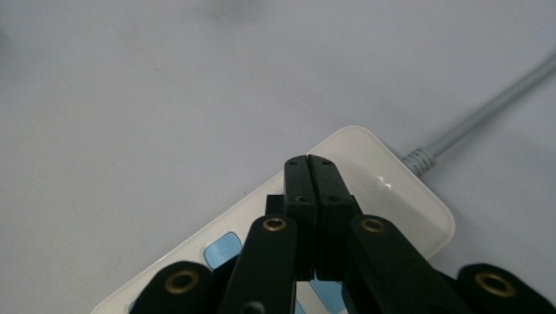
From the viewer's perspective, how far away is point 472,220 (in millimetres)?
143

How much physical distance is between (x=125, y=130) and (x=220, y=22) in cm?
11.4

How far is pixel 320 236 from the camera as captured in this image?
0.249 ft

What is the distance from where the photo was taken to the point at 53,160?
0.212 meters

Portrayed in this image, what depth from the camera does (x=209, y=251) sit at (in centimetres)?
13.3

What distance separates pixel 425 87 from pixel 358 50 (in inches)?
1.99

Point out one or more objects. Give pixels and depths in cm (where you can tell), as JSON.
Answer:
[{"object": "blue button", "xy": [222, 247], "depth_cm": 13.3}, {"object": "grey cord", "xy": [485, 107]}]

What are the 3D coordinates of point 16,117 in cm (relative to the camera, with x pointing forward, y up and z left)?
(23.9, 3.4, 22.1)

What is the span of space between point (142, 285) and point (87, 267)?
0.067 meters

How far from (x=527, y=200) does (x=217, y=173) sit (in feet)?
0.550

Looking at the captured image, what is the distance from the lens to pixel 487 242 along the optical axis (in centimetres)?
13.8

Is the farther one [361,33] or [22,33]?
[22,33]

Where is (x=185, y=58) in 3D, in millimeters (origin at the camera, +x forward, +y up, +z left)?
(224, 78, 73)

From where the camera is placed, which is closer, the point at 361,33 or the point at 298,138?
the point at 298,138

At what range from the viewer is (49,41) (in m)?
0.272

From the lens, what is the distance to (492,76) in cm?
16.7

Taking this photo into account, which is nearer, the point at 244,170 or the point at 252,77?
the point at 244,170

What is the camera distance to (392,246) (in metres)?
0.062
